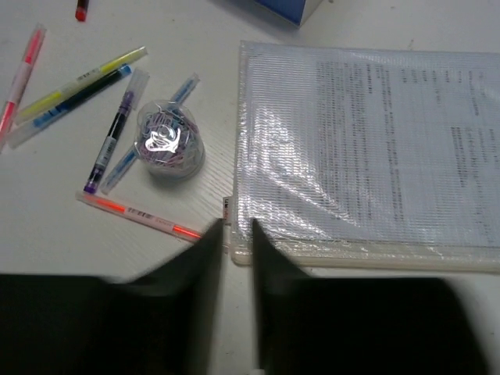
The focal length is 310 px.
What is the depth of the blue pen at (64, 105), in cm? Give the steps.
Actual span ≈ 14.2 cm
Edge pixels: (7, 142), (128, 65)
Span in the image = √((128 - 7)² + (142 - 65)²) = 143 px
Distance = focal length · actual span / span in the image = 310 · 14.2 / 143 = 30.8 cm
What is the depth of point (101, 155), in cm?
29.2
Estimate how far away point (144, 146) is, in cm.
25.3
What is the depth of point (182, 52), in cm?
33.7
